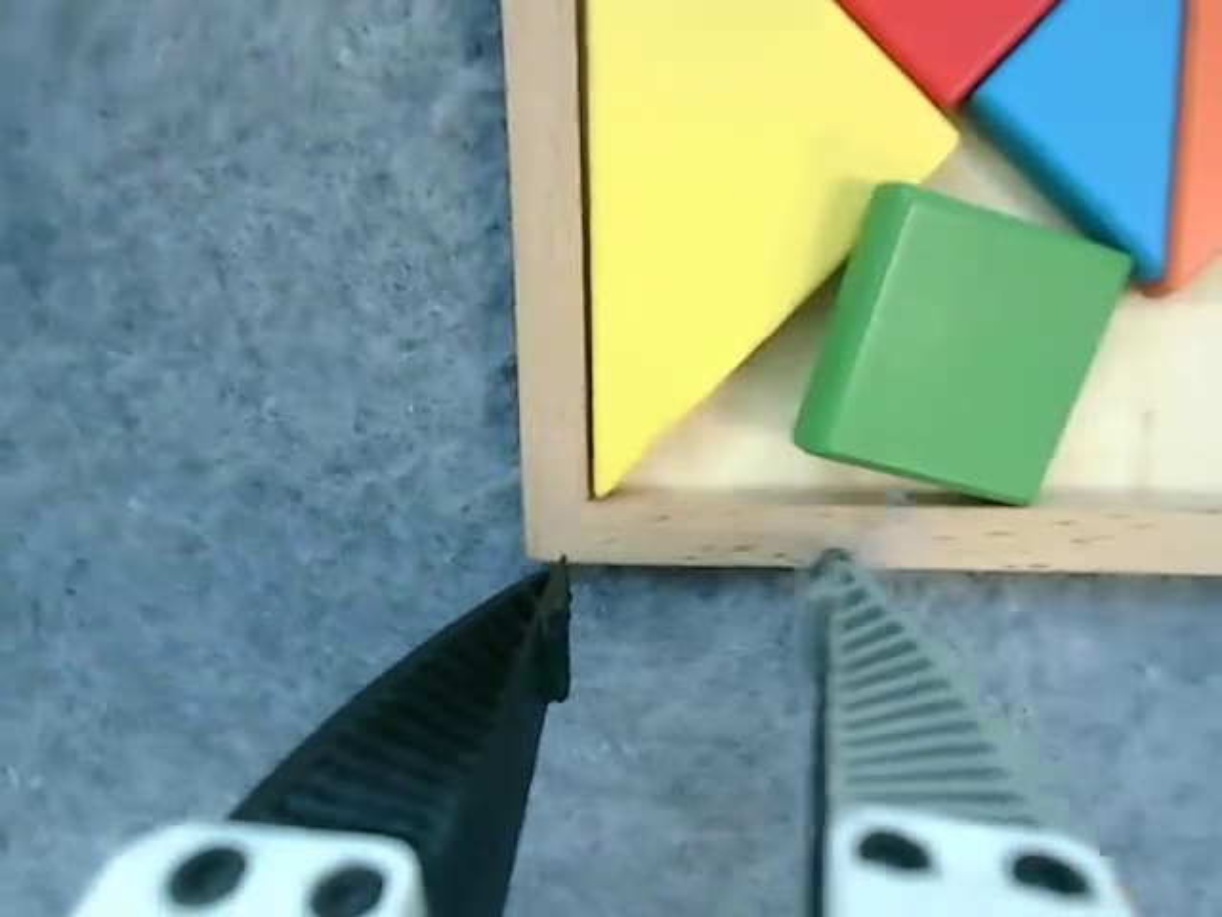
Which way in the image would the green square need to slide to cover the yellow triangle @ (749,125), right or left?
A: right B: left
B
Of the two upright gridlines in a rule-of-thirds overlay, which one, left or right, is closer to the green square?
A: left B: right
B
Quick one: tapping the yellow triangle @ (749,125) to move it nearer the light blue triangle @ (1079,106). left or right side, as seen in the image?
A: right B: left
B
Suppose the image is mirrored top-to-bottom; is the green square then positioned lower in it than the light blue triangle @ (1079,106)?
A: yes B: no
B
